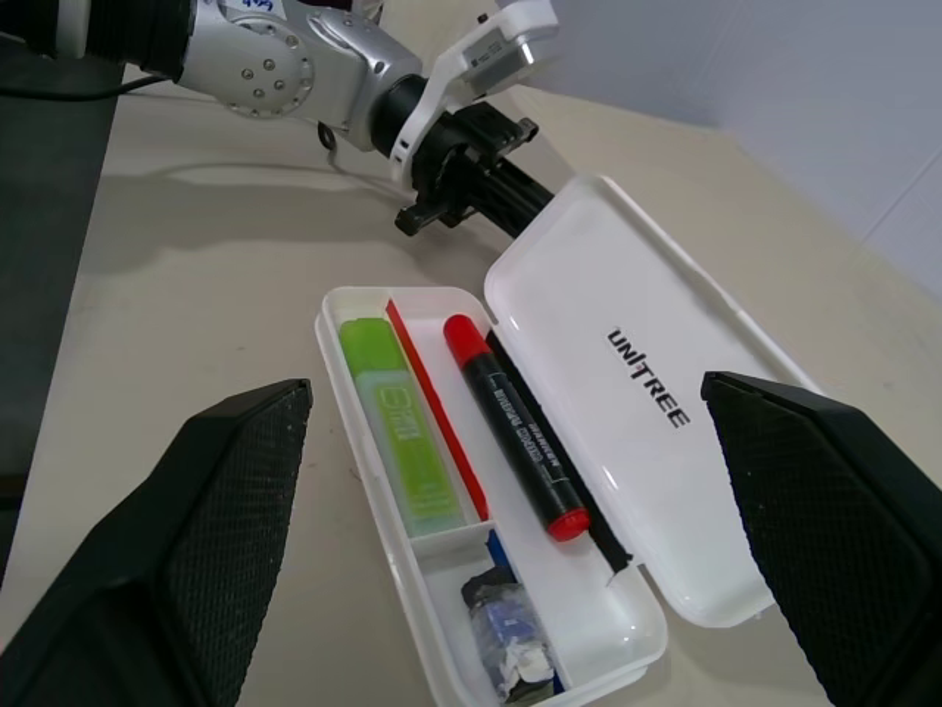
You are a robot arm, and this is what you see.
the green highlighter @ (x=387, y=391) physical width - 2.4 centimeters.
required jaw opening for the marker @ (x=540, y=472) - 1.7 centimeters.
